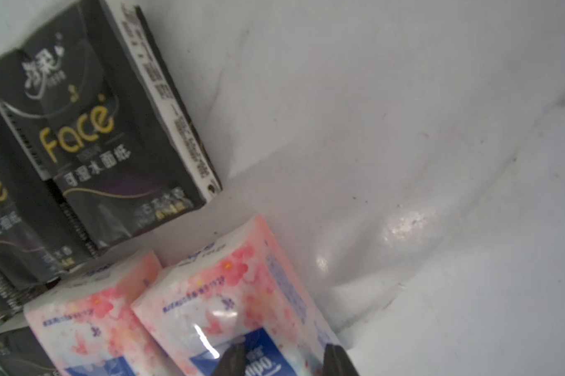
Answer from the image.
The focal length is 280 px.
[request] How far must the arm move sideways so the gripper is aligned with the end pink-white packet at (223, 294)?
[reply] left: 0.8 inches
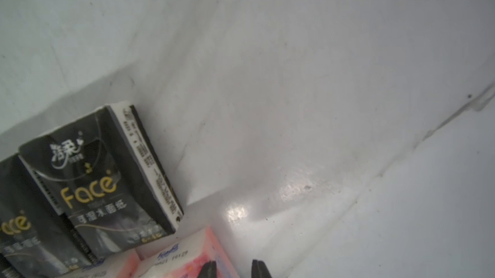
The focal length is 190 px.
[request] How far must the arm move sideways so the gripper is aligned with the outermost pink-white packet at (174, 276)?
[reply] left: 1.2 inches
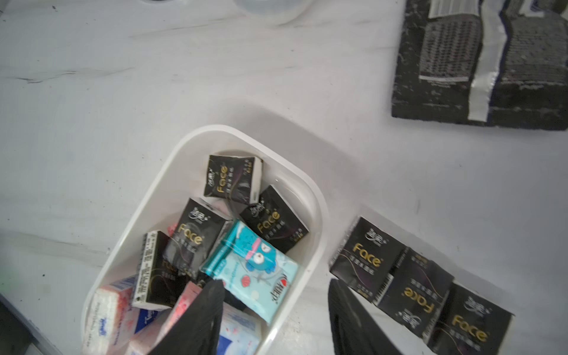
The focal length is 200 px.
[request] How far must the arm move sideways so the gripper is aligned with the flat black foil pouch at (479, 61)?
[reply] right: 8.2 inches
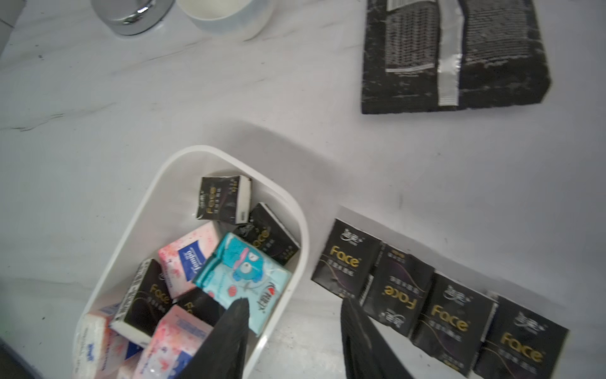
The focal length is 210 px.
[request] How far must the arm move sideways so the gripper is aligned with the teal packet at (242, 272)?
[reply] left: 1.9 inches
